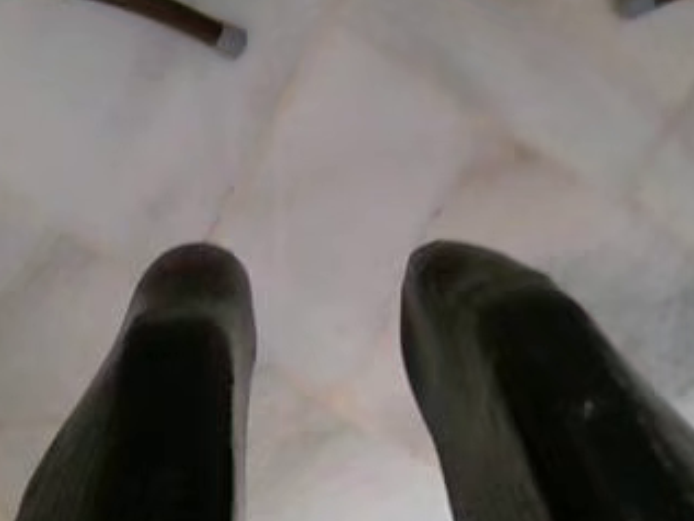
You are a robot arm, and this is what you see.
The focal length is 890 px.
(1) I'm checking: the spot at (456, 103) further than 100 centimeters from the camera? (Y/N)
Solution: N.
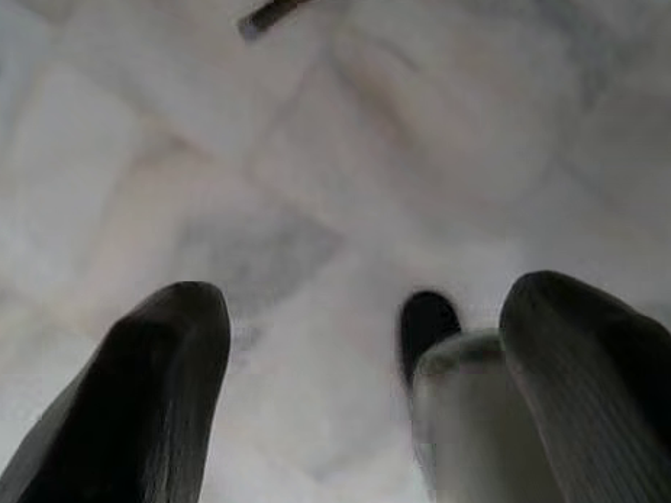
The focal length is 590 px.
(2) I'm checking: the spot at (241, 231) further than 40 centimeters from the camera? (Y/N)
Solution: Y.
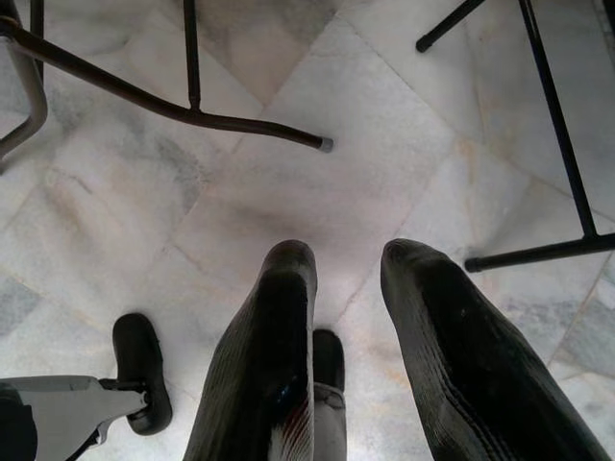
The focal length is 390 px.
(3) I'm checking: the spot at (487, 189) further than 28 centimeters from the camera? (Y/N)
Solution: Y.
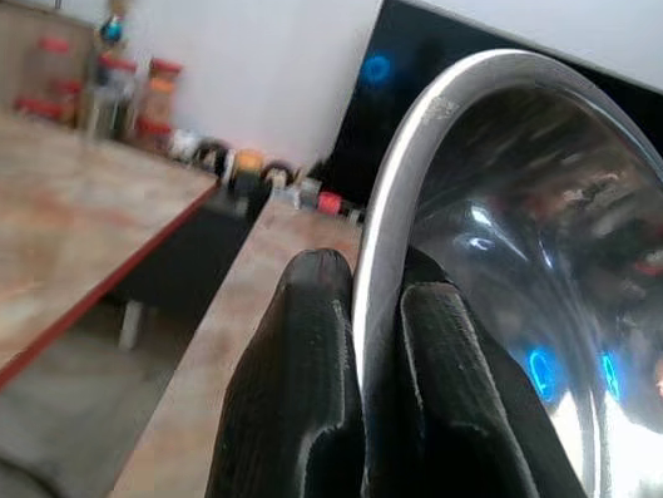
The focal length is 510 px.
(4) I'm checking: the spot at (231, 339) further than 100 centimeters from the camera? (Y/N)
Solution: N.
